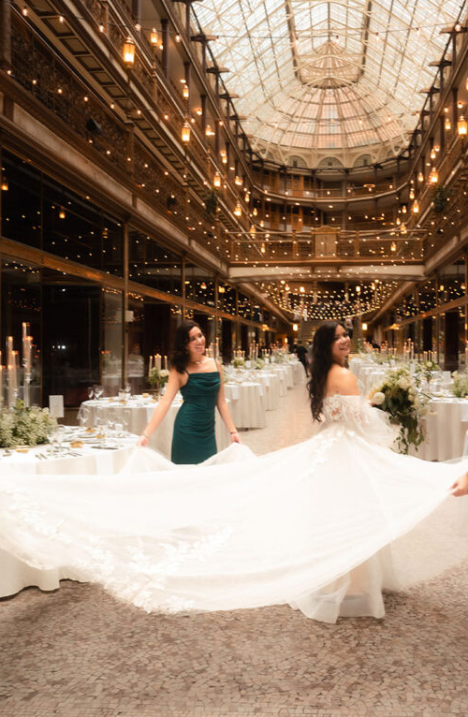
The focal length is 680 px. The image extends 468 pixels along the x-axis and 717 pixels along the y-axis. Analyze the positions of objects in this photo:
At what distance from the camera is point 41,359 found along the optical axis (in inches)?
435

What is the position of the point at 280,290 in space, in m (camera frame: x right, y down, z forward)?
(2.92, -4.29, 42.95)

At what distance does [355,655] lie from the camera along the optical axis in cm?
361

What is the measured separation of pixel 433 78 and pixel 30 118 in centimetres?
2842

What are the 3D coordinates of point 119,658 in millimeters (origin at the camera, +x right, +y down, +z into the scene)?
(-584, 1522, 3583)

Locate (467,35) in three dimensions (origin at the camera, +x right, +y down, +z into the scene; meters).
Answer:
(7.78, -10.76, 22.20)

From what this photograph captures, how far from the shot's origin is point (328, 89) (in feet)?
151

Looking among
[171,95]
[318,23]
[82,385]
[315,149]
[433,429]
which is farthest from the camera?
[315,149]

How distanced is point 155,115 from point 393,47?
17.3 m

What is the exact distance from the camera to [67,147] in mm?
10795

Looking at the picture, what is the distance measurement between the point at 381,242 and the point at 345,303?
1906cm

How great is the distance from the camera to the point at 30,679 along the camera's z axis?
11.0 feet

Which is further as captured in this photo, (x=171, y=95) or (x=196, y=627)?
(x=171, y=95)

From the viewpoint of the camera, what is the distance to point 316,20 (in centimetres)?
4006

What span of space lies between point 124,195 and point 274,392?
23.2 feet

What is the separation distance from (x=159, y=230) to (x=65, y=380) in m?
6.09

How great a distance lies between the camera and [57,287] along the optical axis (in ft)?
37.3

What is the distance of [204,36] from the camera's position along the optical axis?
2558 centimetres

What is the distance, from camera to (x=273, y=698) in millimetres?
3185

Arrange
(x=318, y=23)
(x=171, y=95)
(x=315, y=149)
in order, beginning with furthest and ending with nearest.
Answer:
(x=315, y=149), (x=318, y=23), (x=171, y=95)

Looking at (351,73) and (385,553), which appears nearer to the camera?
(385,553)

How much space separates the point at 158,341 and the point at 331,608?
49.8 feet

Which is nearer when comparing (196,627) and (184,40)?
(196,627)
